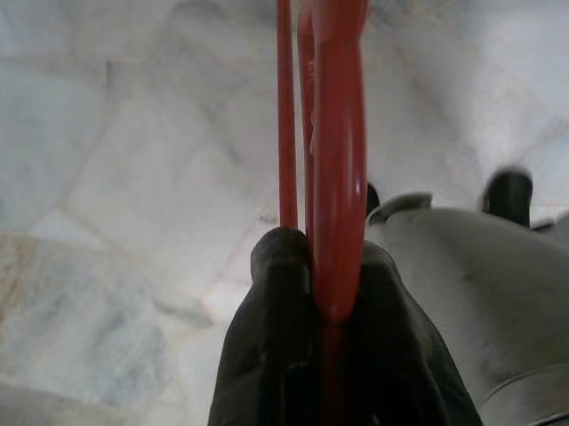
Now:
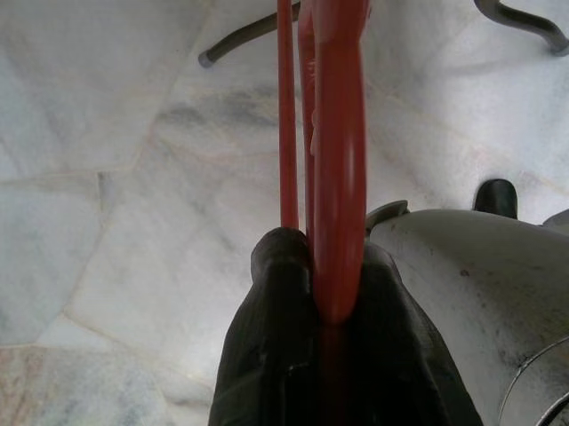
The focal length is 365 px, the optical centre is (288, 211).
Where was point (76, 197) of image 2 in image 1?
[82, 85]
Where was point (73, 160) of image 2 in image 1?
[81, 43]
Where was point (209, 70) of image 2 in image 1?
out of view
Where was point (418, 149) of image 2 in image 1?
[450, 79]
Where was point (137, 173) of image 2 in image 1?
[148, 67]
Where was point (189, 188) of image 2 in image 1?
[202, 91]
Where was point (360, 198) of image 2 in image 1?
on the gripper
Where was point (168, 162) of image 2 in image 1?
[182, 60]
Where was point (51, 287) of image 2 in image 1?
[48, 177]
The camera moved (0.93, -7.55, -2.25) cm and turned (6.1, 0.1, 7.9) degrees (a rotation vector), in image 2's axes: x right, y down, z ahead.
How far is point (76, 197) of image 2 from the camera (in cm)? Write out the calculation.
In image 1: (82, 85)
Lens distortion: small
With the camera's turn undone = (82, 85) rotated by (-6.1, -0.1, -7.9) degrees = (74, 155)
Disparity in y = 155 − 197 = -42 px
Pixels from centre = 155 − 211 = -56 px
Depth = (focal length × move down − pixels from centre × move ahead) / disparity = (365 × (-7.55) − (-56) × (-2.25)) / (-42) = (-2755.75 − 126) / (-42) = -2881.75 / (-42) = 68.6 cm
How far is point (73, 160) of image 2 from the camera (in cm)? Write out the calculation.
In image 1: (81, 43)
Lens distortion: small
With the camera's turn undone = (81, 43) rotated by (-6.1, -0.1, -7.9) degrees = (70, 116)
Disparity in y = 116 − 160 = -44 px
Pixels from centre = 116 − 211 = -95 px
Depth = (focal length × move down − pixels from centre × move ahead) / disparity = (365 × (-7.55) − (-95) × (-2.25)) / (-44) = (-2755.75 − 213.75) / (-44) = -2969.5 / (-44) = 67.5 cm
